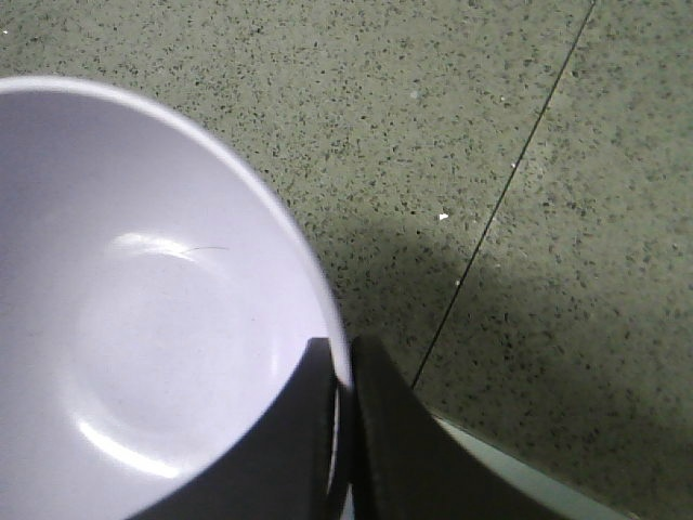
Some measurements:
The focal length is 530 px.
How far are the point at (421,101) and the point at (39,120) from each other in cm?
~19.4 cm.
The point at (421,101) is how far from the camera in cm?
~27.4 cm.
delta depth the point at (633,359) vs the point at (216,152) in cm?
~11.5 cm.
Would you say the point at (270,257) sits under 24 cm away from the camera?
Yes.
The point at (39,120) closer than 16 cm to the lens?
Yes.
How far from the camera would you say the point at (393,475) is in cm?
~6.8 cm.
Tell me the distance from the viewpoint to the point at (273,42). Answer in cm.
~30.7 cm.
